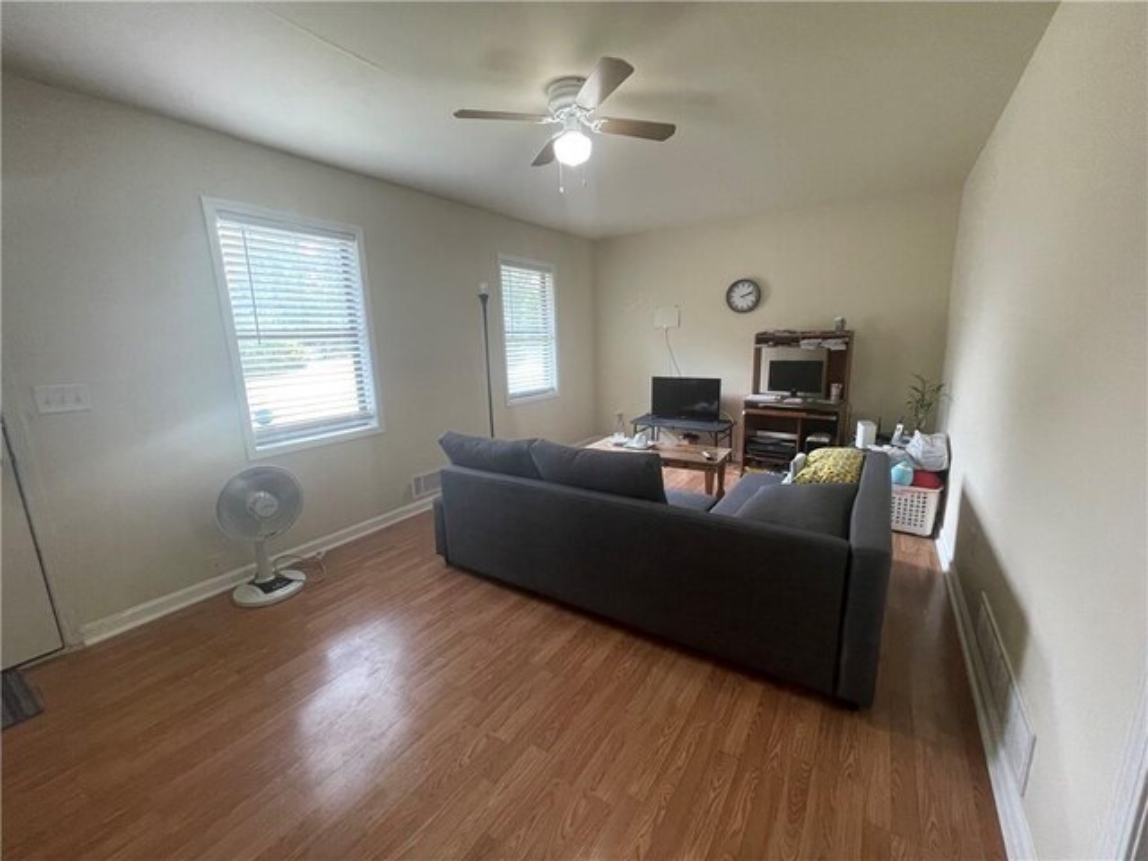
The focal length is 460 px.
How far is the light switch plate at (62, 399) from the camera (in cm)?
204.1
